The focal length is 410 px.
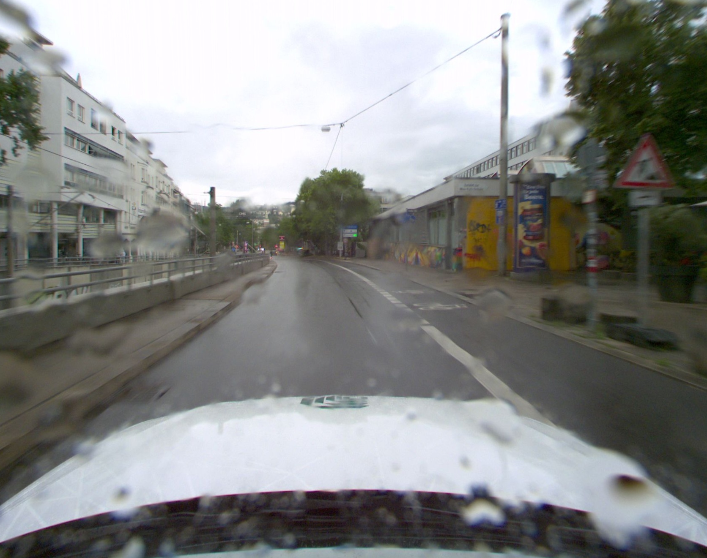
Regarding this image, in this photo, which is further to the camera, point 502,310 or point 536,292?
point 536,292

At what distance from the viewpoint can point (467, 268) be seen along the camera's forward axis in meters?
20.6

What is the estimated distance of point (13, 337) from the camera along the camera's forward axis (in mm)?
4942

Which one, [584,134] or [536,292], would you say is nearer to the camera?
[536,292]

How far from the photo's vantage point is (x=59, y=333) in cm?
579

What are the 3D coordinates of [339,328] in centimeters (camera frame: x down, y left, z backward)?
(88, 27, -764)

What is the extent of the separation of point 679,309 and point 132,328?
1098 centimetres

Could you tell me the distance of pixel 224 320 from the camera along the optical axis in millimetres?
8567

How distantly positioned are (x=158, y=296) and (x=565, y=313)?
334 inches

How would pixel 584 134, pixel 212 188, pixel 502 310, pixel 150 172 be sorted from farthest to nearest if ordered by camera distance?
pixel 150 172 > pixel 584 134 > pixel 212 188 > pixel 502 310

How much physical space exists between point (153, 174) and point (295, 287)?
64.0m

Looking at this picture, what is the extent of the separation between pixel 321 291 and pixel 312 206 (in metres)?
46.0

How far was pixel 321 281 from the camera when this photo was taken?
1801 centimetres

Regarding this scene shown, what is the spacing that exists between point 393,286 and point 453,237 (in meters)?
8.39

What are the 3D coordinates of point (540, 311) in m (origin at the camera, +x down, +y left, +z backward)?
(0.58, -3.61, -8.28)

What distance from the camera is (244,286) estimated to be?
14.5 metres

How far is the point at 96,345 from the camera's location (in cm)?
572

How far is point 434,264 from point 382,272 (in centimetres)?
406

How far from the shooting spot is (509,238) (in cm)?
2056

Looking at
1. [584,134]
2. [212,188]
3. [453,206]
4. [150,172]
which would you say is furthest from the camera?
[150,172]

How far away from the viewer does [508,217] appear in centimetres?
1789

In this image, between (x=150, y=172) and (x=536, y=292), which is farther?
(x=150, y=172)

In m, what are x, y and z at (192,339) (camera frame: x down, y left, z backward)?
(0.99, 2.71, -6.85)
